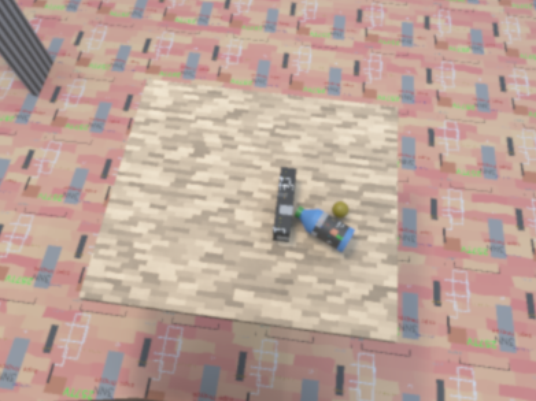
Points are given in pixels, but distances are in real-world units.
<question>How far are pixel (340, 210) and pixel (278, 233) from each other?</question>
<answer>Roughly 0.170 metres</answer>
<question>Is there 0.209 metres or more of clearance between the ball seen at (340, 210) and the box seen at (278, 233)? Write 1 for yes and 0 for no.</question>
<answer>0</answer>
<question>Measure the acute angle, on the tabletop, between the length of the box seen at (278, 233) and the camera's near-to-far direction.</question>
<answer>Roughly 6°</answer>
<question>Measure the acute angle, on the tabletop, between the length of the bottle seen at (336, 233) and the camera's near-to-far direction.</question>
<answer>Roughly 58°</answer>
